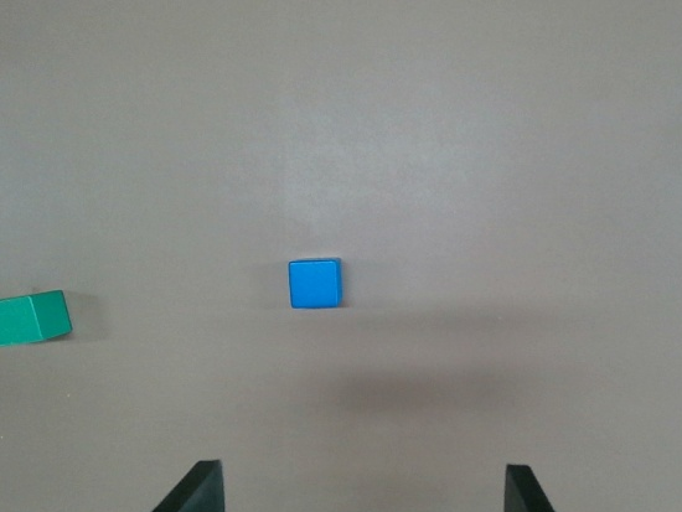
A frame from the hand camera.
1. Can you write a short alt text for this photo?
Two coloured blocks rest on a plain grey-beige surface below a gripper.
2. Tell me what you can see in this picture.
I see a blue block near the middle and a green block at the left edge of a plain surface, with two dark gripper fingertips at the bottom.
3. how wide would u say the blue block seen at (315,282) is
My estimate is 5.5 cm.
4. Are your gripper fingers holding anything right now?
No, there is nothing between my gripper fingers.
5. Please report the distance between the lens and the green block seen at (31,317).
Somewhere near 50.3 cm.
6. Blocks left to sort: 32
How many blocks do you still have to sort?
I still have 32 blocks to sort.
